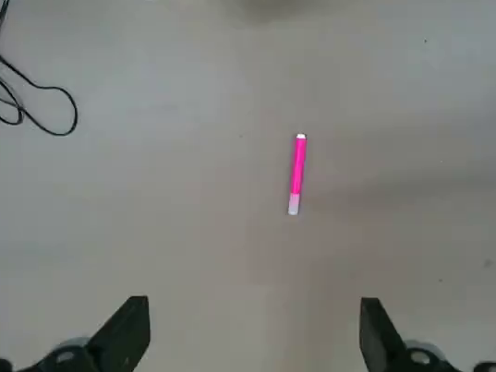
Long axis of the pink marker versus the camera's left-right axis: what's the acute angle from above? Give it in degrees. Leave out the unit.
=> 85
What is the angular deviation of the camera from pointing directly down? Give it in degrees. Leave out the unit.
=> 12
